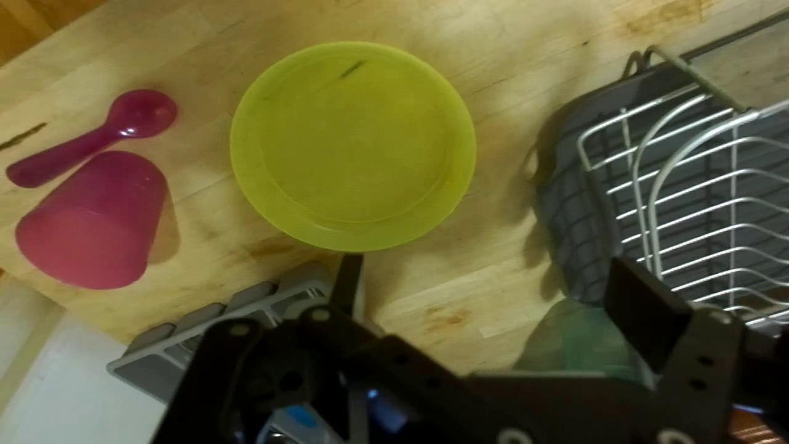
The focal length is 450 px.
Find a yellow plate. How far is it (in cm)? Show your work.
Pixel: (354, 145)
Edges: (230, 147), (476, 147)
Size in pixels = 476 - 230 = 246 px
Real size ≈ 18.2 cm
Distance = focal length * real size / size in pixels = 450 * 18.2 / 246 = 33.3 cm
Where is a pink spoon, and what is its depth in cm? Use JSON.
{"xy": [138, 114], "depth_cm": 30.9}
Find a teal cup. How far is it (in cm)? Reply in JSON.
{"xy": [592, 345], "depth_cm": 42.2}
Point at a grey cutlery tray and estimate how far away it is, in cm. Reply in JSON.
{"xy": [155, 370], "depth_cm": 47.2}
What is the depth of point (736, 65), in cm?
25.1
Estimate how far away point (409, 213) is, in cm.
39.9
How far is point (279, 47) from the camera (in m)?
0.30
